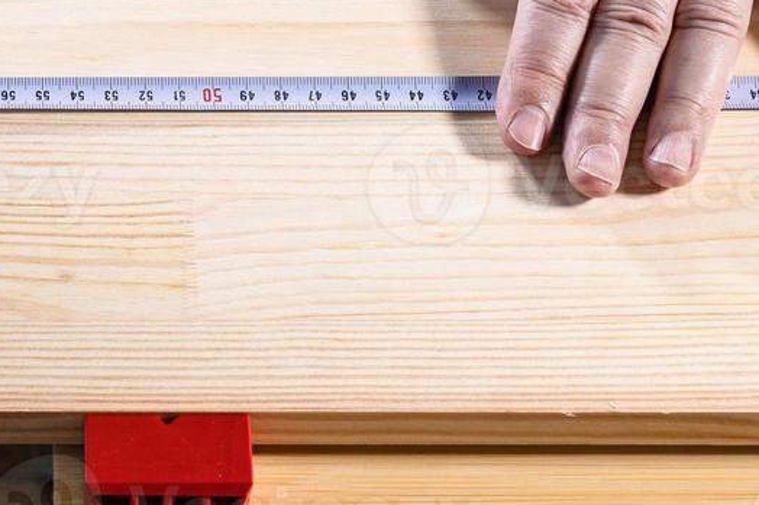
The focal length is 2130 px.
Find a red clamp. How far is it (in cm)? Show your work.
Location: (167, 482)
Opposite edges: (84, 494), (252, 472)
Size in pixels = sqrt((252 - 84)^2 + (494 - 472)^2) = 169 px
Physical size: about 4.8 cm
Depth = focal length * physical size / size in pixels = 2130 * 4.8 / 169 = 60.5 cm
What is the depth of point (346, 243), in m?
0.625
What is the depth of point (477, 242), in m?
0.628
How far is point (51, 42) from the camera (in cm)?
65.8
